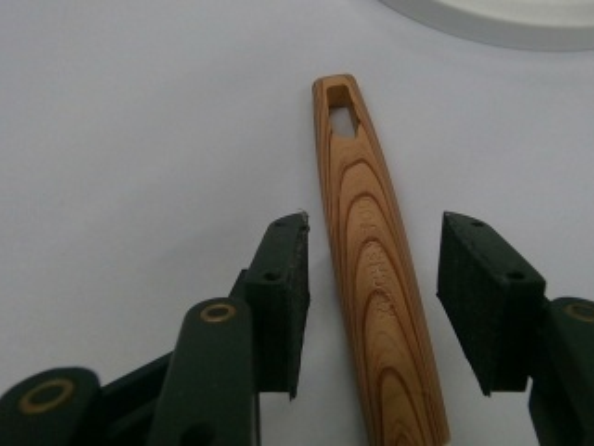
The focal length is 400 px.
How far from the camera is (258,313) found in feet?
0.240

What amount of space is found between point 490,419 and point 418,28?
0.140m

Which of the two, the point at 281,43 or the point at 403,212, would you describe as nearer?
the point at 403,212

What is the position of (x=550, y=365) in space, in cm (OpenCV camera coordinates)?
(4.1, 2.3, 6.2)

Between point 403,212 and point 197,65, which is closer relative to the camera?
point 403,212

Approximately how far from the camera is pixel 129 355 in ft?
0.412

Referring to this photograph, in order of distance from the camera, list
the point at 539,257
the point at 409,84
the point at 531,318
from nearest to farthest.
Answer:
the point at 531,318, the point at 539,257, the point at 409,84

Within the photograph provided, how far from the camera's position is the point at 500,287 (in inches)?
2.64

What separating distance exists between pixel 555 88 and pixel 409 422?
0.128 m

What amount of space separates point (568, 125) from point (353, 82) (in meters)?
0.079

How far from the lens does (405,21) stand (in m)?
0.156

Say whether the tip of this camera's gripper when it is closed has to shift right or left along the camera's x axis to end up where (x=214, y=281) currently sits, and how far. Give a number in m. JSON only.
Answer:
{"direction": "left", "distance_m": 0.045}

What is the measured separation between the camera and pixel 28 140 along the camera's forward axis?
0.503ft

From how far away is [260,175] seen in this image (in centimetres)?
14.0

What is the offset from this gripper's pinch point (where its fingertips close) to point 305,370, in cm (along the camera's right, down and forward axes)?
(-1.7, 3.6, 0.7)

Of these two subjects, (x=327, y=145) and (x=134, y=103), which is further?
(x=134, y=103)

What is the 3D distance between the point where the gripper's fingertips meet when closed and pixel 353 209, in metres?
0.013

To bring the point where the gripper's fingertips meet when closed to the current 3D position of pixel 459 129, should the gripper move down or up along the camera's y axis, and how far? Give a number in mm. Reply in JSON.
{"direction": "up", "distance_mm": 41}

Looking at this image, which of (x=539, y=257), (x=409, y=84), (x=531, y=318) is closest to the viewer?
(x=531, y=318)

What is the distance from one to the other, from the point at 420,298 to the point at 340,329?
0.027m

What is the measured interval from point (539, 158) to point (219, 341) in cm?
12.5

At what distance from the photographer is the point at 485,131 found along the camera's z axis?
0.138 meters

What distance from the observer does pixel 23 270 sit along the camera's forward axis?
0.452 feet

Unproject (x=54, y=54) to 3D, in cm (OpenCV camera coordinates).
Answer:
(-9.4, -6.6, 16.5)

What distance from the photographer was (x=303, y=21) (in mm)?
161

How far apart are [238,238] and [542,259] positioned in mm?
98

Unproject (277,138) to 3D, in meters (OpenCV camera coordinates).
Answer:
(-0.007, -0.030, 0.144)
